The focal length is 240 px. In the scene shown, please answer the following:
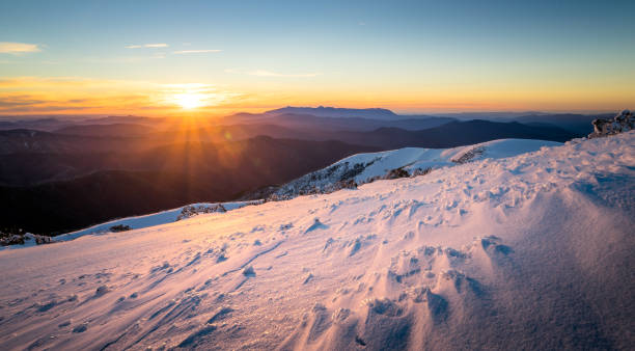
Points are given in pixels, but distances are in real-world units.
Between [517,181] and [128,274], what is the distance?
6.39 meters

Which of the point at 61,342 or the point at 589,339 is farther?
the point at 61,342

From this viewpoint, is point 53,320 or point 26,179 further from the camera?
point 26,179

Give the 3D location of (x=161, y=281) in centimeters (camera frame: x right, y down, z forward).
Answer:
(-223, 152, 343)

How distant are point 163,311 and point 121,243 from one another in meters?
5.02

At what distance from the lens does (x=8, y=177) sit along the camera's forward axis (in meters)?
66.8

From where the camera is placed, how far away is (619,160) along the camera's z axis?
129 inches

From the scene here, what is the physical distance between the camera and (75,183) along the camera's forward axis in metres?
42.4

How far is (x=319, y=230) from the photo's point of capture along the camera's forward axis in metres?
4.54

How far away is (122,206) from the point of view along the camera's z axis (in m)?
44.3

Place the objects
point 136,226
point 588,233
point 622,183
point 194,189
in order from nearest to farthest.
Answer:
1. point 588,233
2. point 622,183
3. point 136,226
4. point 194,189

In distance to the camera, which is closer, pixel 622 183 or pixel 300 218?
pixel 622 183

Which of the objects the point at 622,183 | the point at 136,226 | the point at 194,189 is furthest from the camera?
the point at 194,189

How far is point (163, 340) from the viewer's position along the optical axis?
82.0 inches

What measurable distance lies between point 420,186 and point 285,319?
528 centimetres

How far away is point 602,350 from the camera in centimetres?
134

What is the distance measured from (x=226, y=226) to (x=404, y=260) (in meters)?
5.34

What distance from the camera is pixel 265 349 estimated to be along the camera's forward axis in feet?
5.82

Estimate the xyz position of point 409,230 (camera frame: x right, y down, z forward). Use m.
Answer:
(1.29, 0.76, 3.37)

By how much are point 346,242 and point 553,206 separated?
2.44 metres

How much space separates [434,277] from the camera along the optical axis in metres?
2.11

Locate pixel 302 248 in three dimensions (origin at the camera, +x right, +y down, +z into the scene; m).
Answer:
(-0.23, 1.14, 3.75)

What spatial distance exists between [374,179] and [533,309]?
52.1ft
